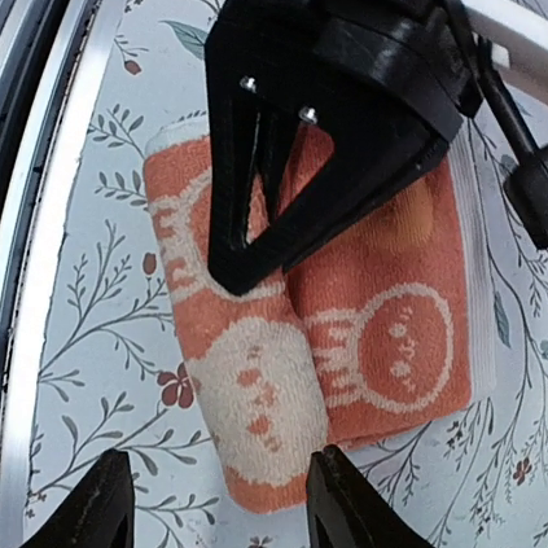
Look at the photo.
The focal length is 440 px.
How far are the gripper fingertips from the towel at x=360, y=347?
About 0.083 metres
